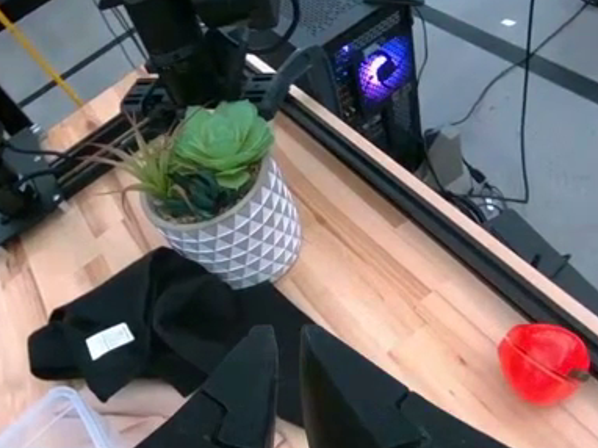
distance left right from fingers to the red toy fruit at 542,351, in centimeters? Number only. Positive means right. 20.6
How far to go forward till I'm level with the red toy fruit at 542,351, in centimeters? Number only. 22.7
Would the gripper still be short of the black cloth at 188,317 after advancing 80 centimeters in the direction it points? nope
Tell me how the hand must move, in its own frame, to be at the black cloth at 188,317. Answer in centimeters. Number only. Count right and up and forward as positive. -6.3, -15.8, 31.9
